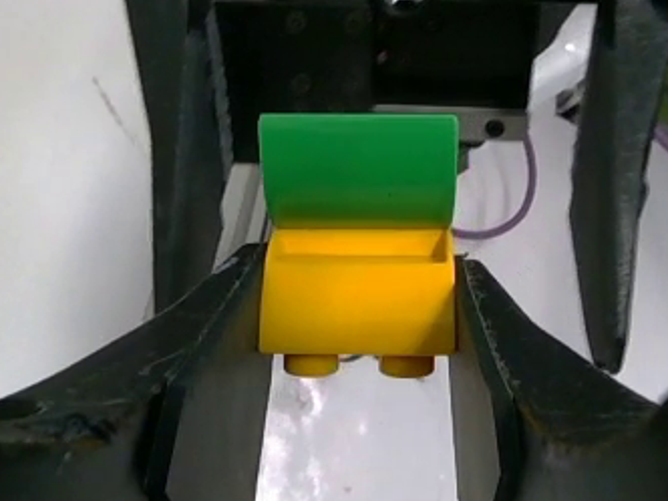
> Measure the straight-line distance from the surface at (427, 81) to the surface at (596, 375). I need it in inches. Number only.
6.0
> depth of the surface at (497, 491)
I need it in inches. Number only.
2.9
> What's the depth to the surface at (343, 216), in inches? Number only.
5.2
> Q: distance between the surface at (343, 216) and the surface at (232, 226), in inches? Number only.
17.2
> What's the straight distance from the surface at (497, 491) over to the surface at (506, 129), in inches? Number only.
6.4
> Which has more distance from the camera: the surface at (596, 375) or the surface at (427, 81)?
surface at (427, 81)
